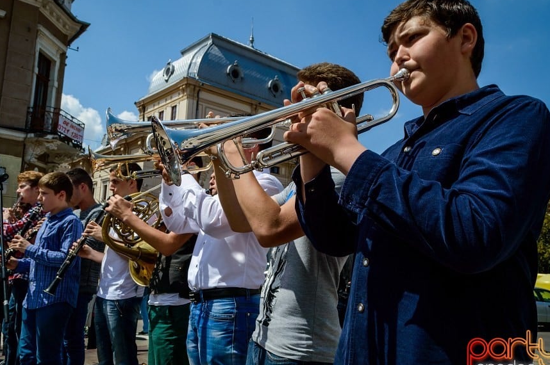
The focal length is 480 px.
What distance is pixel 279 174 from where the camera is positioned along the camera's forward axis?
108 feet

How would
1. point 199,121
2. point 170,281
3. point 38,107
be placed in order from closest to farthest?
1. point 199,121
2. point 170,281
3. point 38,107

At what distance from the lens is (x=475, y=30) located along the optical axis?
1.48 metres

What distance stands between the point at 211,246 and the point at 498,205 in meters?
2.07

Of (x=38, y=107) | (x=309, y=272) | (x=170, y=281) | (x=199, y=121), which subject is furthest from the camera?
(x=38, y=107)

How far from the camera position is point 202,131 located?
2.11m

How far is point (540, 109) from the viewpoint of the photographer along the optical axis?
1.25 m

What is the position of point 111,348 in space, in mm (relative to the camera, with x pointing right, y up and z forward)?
(-1407, -1423, 4107)

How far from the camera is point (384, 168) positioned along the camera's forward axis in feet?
3.97

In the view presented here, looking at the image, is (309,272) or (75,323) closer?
(309,272)

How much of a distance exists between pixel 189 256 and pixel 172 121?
109cm

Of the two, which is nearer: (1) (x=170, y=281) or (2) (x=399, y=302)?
(2) (x=399, y=302)

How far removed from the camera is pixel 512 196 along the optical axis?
1.10m

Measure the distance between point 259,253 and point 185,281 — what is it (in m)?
0.79

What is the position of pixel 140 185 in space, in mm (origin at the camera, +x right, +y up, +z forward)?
(-1342, -29, 4790)

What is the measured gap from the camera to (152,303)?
347cm

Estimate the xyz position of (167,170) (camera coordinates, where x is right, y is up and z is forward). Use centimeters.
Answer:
(-53, 6, 236)

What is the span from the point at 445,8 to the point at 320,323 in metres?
1.32

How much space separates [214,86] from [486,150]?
105 feet

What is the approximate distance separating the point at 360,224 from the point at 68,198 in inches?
152

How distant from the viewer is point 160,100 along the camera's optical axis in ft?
111

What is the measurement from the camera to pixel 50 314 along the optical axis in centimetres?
399
